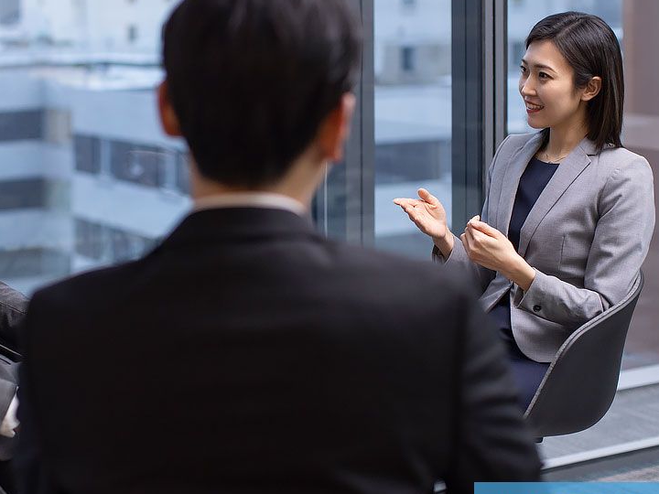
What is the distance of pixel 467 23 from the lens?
358 centimetres

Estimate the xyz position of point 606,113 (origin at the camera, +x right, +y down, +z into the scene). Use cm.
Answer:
(64, -31, 268)

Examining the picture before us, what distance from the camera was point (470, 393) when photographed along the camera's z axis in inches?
43.0

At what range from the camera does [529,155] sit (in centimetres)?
283

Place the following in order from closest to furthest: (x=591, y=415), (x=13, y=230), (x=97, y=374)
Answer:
(x=97, y=374) → (x=591, y=415) → (x=13, y=230)

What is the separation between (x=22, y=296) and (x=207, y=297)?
153cm

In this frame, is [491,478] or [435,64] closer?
[491,478]

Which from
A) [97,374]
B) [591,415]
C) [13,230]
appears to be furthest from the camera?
[13,230]

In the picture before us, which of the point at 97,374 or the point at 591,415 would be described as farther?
the point at 591,415

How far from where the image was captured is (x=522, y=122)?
146 inches

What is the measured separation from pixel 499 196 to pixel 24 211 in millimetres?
1485

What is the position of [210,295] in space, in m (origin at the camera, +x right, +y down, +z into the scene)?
(-0.11, 0.04, 1.06)

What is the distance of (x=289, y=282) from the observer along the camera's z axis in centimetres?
105

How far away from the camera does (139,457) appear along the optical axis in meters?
1.06

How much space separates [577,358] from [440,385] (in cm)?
149

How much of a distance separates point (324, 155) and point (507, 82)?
101 inches

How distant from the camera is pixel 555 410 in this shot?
8.32 feet

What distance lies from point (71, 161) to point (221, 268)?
2.59m

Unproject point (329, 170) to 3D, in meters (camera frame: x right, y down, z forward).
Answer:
(0.00, -0.23, 3.46)

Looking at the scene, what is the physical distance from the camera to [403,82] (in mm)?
3553

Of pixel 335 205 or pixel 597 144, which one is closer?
pixel 597 144

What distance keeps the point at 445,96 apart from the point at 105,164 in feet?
3.58

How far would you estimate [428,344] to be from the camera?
1.07 metres
